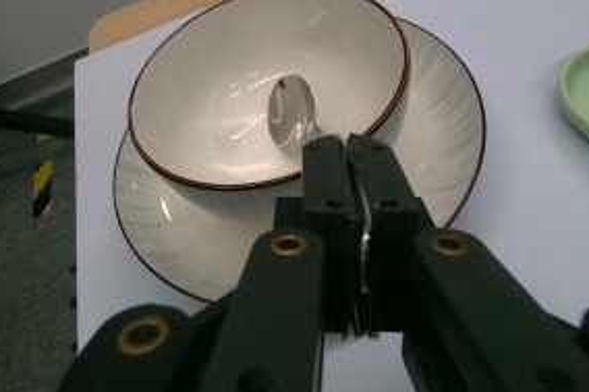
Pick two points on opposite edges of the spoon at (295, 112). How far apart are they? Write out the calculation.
True span ≈ 2.3 cm
Edge pixels: (268, 121), (314, 107)
Apparent span = √((314 − 268)² + (121 − 107)²) = 48 px
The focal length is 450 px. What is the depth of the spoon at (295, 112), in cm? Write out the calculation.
Distance from the camera = focal length × true span ÷ apparent span = 450 × 2.3 ÷ 48 = 21.6 cm
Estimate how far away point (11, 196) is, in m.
1.168
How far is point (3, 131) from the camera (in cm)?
130.5
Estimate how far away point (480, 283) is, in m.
0.063
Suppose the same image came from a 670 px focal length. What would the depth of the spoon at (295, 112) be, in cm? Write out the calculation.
Distance from the camera = focal length × true span ÷ apparent span = 670 × 2.3 ÷ 48 = 32.1 cm
